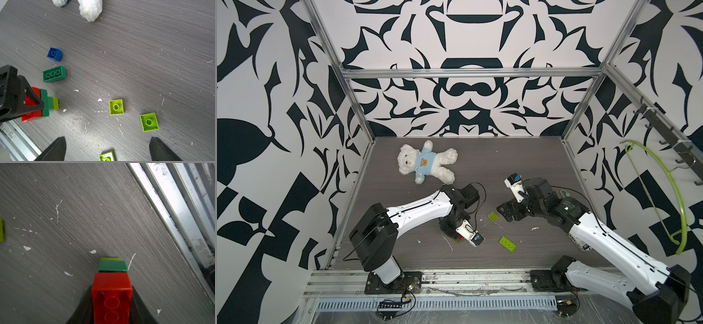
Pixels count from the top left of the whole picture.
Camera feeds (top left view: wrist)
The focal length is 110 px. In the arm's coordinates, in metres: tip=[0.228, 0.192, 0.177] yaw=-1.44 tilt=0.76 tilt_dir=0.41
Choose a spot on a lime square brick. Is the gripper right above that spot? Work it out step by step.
Lime square brick: at (116, 107)
Where the gripper would land: (127, 124)
Offset right in the picture ≈ -0.024 m
Offset up in the picture ≈ 0.037 m
Picture right, in the arm's axes = (cos(yaw), sin(yaw)) = (cos(-1.44), sin(-1.44)) = (0.130, -0.991)
Picture up, in the arm's axes = (-sin(yaw), cos(yaw)) = (0.991, 0.130)
Move = offset right × picture right + offset up × picture up = -0.024 × (0.130, -0.991) + 0.037 × (0.991, 0.130) = (0.034, 0.029) m
New position = tip + move = (0.228, 0.192) + (0.034, 0.029) = (0.262, 0.221) m
Length of the move = √(0.034² + 0.029²) = 0.045 m
Lined up (within 0.02 m)? 0.045 ≥ 0.02, so no
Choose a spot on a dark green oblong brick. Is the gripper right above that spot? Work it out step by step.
Dark green oblong brick: at (54, 73)
Where the gripper would land: (127, 124)
Offset right in the picture ≈ -0.203 m
Offset up in the picture ≈ 0.125 m
Picture right, in the arm's axes = (cos(yaw), sin(yaw)) = (cos(-1.44), sin(-1.44)) = (0.130, -0.991)
Picture up, in the arm's axes = (-sin(yaw), cos(yaw)) = (0.991, 0.130)
Move = offset right × picture right + offset up × picture up = -0.203 × (0.130, -0.991) + 0.125 × (0.991, 0.130) = (0.097, 0.217) m
New position = tip + move = (0.228, 0.192) + (0.097, 0.217) = (0.325, 0.409) m
Length of the move = √(0.097² + 0.217²) = 0.238 m
Lined up (within 0.02 m)? 0.238 ≥ 0.02, so no
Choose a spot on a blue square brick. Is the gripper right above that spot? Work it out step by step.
Blue square brick: at (54, 53)
Where the gripper would land: (127, 124)
Offset right in the picture ≈ -0.210 m
Offset up in the picture ≈ 0.183 m
Picture right, in the arm's axes = (cos(yaw), sin(yaw)) = (cos(-1.44), sin(-1.44)) = (0.130, -0.991)
Picture up, in the arm's axes = (-sin(yaw), cos(yaw)) = (0.991, 0.130)
Move = offset right × picture right + offset up × picture up = -0.210 × (0.130, -0.991) + 0.183 × (0.991, 0.130) = (0.154, 0.232) m
New position = tip + move = (0.228, 0.192) + (0.154, 0.232) = (0.382, 0.424) m
Length of the move = √(0.154² + 0.232²) = 0.278 m
Lined up (within 0.02 m)? 0.278 ≥ 0.02, so no
